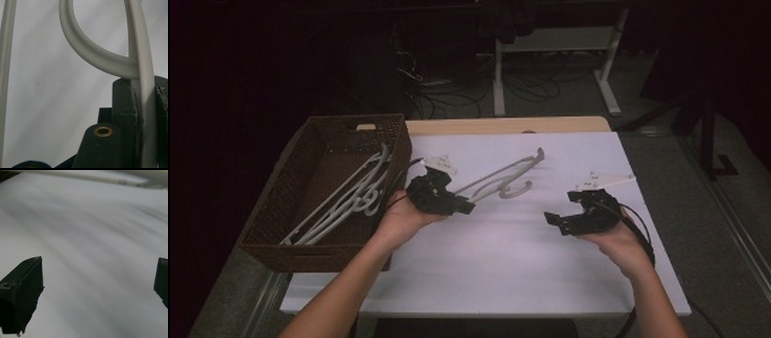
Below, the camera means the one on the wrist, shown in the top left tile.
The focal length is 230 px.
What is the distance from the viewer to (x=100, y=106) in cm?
22.8

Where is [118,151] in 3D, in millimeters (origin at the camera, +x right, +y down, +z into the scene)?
(10, 19, 62)

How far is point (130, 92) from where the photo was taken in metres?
0.093

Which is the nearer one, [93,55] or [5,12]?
[93,55]

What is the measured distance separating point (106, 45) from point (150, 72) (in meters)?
0.173

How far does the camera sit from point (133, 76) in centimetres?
10.0

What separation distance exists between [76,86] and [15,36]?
9.0cm

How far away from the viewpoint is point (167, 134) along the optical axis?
0.245ft

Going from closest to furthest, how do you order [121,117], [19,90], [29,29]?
1. [121,117]
2. [19,90]
3. [29,29]

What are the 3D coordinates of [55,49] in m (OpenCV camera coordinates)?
(-0.030, -0.038, 0.257)

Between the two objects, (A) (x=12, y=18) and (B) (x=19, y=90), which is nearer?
(B) (x=19, y=90)

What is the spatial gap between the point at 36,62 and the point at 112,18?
0.356 feet

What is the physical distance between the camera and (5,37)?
260 mm

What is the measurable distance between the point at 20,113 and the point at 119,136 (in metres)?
0.171

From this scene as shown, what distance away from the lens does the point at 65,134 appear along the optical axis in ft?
0.710

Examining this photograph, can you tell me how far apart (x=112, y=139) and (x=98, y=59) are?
44 millimetres

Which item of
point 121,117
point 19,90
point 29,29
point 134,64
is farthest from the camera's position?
point 29,29

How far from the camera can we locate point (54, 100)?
0.231 m

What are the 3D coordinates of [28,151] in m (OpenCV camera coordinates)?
(-0.047, 0.059, 0.210)

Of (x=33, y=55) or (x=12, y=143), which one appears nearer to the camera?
(x=12, y=143)

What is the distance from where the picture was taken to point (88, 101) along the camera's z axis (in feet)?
0.758

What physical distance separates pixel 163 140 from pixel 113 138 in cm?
2.2

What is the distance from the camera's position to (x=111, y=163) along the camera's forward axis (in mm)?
58
